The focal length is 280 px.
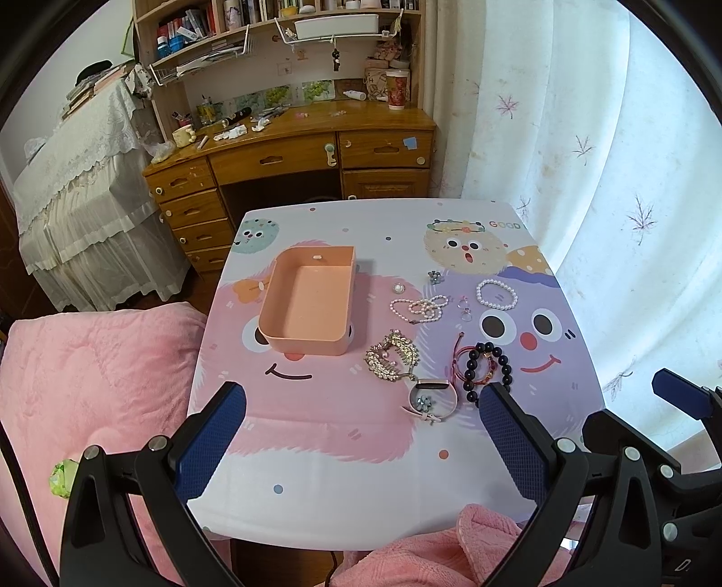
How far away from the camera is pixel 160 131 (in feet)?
2.836

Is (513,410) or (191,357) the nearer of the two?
(513,410)

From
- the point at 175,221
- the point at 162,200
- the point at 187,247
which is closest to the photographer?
the point at 162,200

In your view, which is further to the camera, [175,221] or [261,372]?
[175,221]

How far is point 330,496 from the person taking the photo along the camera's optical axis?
0.279 meters

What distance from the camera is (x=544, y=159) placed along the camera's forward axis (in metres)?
0.400

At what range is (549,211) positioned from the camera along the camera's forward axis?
0.445 meters

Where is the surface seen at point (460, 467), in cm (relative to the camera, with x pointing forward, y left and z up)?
(29.0, -12.8, -20.3)

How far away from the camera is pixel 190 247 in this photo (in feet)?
3.825

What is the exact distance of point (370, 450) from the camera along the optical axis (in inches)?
12.30

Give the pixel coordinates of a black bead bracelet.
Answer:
(488, 367)

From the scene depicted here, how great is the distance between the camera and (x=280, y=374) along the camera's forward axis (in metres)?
0.378

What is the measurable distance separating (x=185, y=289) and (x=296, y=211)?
111.9 cm

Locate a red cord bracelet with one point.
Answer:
[465, 361]

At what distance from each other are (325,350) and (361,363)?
0.053 meters

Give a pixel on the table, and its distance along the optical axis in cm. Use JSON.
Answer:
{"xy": [315, 496], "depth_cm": 27.9}

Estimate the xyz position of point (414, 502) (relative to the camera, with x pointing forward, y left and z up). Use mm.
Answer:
(270, -67, -237)

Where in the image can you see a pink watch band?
(432,399)

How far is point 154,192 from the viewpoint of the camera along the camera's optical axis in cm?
88.2

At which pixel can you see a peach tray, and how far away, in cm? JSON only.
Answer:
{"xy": [307, 300], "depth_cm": 45.1}

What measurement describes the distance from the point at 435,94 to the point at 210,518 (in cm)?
124.2

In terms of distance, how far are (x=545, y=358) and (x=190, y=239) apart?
1.401 metres

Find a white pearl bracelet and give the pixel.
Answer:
(495, 294)
